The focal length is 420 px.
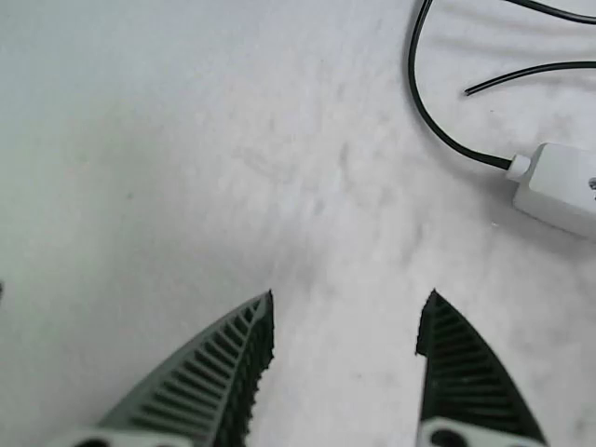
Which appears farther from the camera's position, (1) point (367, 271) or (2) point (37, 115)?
(2) point (37, 115)

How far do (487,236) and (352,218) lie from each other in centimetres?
5.3

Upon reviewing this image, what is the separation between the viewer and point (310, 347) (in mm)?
165

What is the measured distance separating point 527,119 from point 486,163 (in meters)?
0.03

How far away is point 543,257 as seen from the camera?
0.16 m

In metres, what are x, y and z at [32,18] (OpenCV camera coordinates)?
(-0.130, -0.101, 0.213)

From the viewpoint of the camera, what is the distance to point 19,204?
0.19 meters

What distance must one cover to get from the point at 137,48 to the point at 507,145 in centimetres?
17.2

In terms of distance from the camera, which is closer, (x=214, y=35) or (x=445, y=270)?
(x=445, y=270)

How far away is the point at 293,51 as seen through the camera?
194 millimetres

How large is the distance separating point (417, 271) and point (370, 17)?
4.61 inches

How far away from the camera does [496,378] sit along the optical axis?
0.09 metres

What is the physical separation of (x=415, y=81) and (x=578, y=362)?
0.13 meters

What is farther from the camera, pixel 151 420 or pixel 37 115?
pixel 37 115

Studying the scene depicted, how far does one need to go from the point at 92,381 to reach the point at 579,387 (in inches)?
7.31

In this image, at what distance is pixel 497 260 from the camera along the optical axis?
165 mm

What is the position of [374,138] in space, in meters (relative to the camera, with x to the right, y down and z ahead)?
(0.036, -0.034, 0.182)

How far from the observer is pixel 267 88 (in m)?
0.19

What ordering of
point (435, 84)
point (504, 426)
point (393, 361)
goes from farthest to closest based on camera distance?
point (435, 84)
point (393, 361)
point (504, 426)

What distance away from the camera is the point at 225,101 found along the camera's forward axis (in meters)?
0.19

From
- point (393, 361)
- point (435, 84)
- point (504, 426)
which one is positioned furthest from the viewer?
point (435, 84)

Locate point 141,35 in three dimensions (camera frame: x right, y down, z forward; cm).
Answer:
(-7.1, -8.8, 20.4)

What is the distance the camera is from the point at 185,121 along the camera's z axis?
0.630 feet
